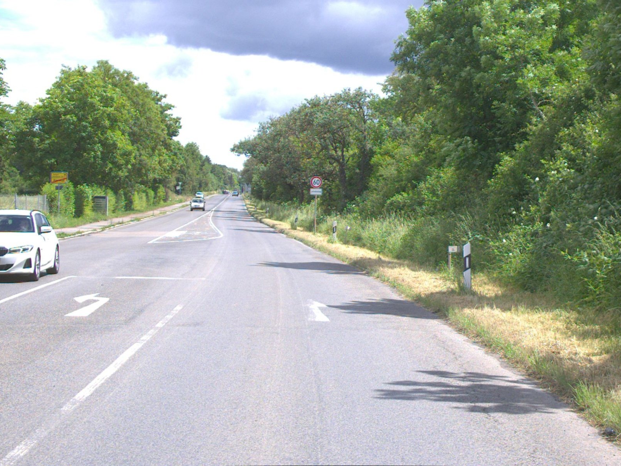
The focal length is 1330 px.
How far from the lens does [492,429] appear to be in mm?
9222

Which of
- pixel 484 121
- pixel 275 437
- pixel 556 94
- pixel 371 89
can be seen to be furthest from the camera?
pixel 371 89

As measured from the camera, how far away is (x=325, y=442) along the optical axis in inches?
343

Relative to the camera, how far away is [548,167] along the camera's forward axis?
30.8 metres

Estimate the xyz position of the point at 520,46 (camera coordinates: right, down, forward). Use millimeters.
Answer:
(5191, -4584, 32834)

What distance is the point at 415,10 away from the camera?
3602 centimetres

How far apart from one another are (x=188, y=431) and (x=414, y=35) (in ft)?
93.9

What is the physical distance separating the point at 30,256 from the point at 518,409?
60.5 ft

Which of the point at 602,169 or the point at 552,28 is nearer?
the point at 602,169

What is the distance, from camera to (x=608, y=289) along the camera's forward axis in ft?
60.1

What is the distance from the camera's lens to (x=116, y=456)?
8075 mm

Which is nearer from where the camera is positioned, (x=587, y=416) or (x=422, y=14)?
(x=587, y=416)

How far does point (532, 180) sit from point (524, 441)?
2257 centimetres

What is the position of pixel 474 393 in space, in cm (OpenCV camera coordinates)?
(137, 133, 1108)

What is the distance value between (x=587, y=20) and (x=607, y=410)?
1089 inches

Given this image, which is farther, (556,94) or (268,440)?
(556,94)

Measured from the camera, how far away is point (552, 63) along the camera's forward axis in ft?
110

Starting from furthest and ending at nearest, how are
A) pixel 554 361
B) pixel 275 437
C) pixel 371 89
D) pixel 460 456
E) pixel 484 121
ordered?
pixel 371 89 > pixel 484 121 > pixel 554 361 > pixel 275 437 > pixel 460 456

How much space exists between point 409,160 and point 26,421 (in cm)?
5680

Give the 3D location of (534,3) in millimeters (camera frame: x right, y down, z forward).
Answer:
(5896, -5997, 34932)

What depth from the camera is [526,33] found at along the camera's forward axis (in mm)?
32551

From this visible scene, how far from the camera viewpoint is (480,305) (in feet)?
64.1

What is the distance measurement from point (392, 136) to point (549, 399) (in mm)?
67830
